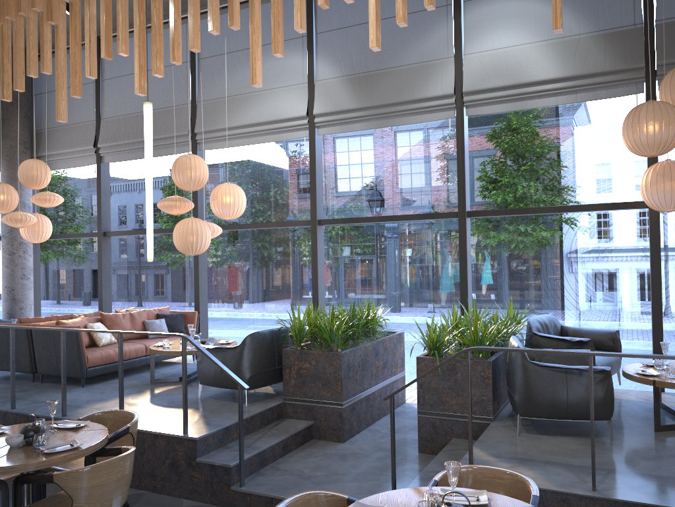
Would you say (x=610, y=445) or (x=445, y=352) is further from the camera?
(x=445, y=352)

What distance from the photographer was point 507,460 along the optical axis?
165 inches

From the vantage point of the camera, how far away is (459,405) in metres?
5.31

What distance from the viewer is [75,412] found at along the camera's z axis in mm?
5834

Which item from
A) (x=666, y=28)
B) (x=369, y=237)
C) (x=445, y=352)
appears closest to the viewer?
(x=445, y=352)

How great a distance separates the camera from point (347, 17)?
25.9ft

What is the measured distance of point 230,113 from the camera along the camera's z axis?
8684 mm

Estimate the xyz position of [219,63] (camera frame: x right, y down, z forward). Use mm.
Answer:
(-1775, -2859, 8818)

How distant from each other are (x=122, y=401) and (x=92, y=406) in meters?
0.96

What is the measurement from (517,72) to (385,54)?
1749mm

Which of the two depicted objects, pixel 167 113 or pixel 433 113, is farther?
pixel 167 113

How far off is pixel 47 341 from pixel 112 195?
2931 cm

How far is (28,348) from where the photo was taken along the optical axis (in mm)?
7354

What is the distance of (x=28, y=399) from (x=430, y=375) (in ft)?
14.5

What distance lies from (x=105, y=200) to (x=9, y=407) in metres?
4.66

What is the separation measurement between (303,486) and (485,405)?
175 cm

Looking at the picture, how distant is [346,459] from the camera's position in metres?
5.35

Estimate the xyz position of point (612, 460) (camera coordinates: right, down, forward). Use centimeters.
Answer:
(195, 146, 414)

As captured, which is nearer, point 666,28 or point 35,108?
point 666,28

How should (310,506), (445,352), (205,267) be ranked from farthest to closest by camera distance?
1. (205,267)
2. (445,352)
3. (310,506)

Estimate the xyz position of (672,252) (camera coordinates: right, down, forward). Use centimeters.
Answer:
(1194, -4, 2086)

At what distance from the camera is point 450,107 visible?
723 centimetres

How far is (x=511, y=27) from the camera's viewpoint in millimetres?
6912
